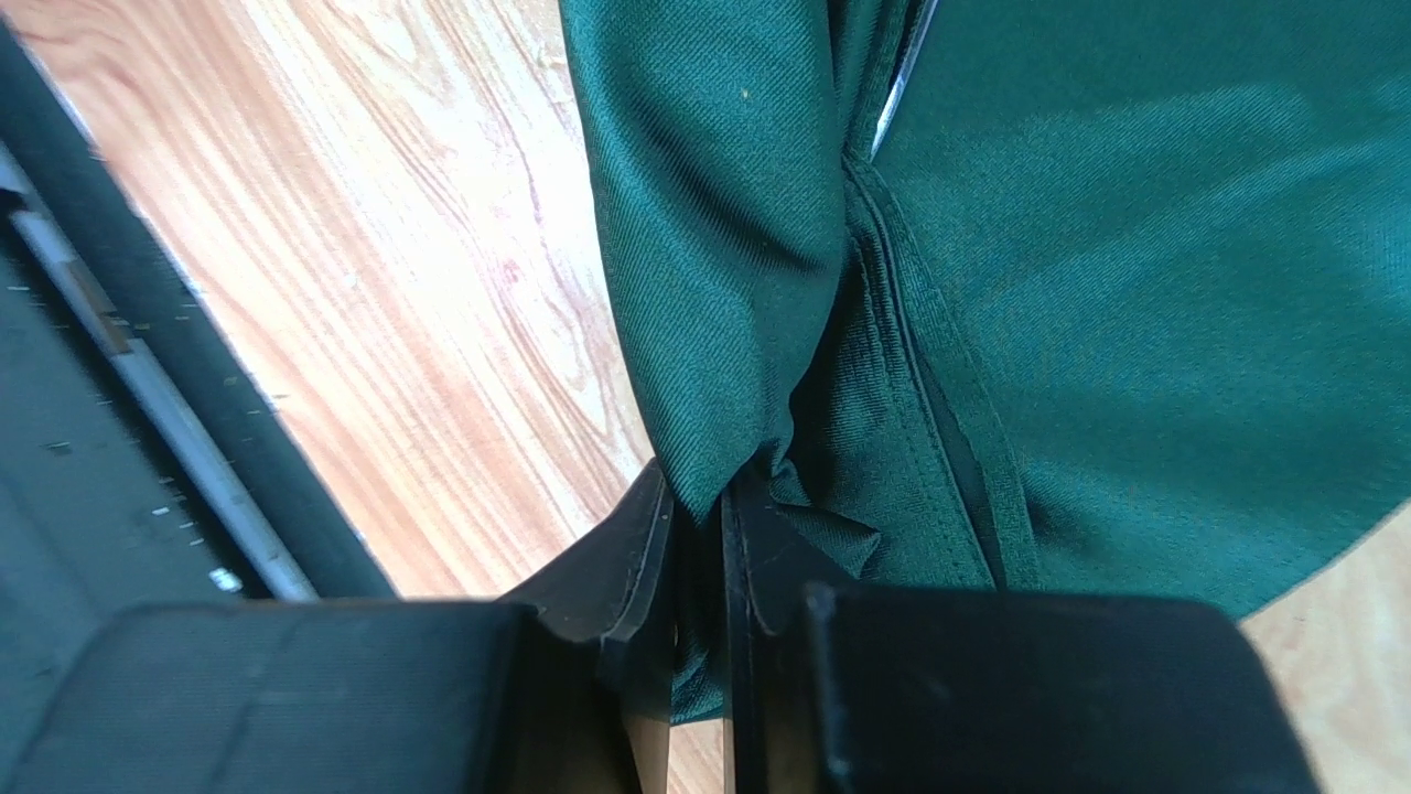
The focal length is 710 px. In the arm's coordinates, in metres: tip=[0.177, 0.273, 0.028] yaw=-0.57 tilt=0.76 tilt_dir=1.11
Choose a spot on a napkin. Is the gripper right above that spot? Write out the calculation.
Napkin: pixel (1126, 299)
Where the gripper would land: (701, 459)
Offset right in the picture: about 0.090 m
Offset up in the picture: about 0.036 m
Picture right, in the arm's axes = (cos(yaw), sin(yaw)) = (cos(-0.57), sin(-0.57)) = (0.842, -0.540)
Picture up, in the arm's axes = (-sin(yaw), cos(yaw)) = (0.540, 0.842)
Move = offset right * picture right + offset up * picture up = 0.090 * (0.842, -0.540) + 0.036 * (0.540, 0.842) = (0.095, -0.018) m
Goal = tip + move = (0.177, 0.273) + (0.095, -0.018) = (0.272, 0.255) m
Length of the move = sqrt(0.095^2 + (-0.018)^2) = 0.097 m
Lined up (within 0.02 m)? 0.097 >= 0.02, so no
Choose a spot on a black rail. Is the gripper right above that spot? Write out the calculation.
Black rail: pixel (100, 365)
Where the gripper would land: (701, 459)
Offset right in the picture: about -0.163 m
Offset up in the picture: about 0.021 m
Picture right, in the arm's axes = (cos(yaw), sin(yaw)) = (cos(-0.57), sin(-0.57)) = (0.842, -0.540)
Picture up, in the arm's axes = (-sin(yaw), cos(yaw)) = (0.540, 0.842)
Move = offset right * picture right + offset up * picture up = -0.163 * (0.842, -0.540) + 0.021 * (0.540, 0.842) = (-0.126, 0.106) m
Goal = tip + move = (0.177, 0.273) + (-0.126, 0.106) = (0.051, 0.379) m
Length of the move = sqrt((-0.126)^2 + 0.106^2) = 0.165 m
Lined up (within 0.02 m)? 0.165 >= 0.02, so no
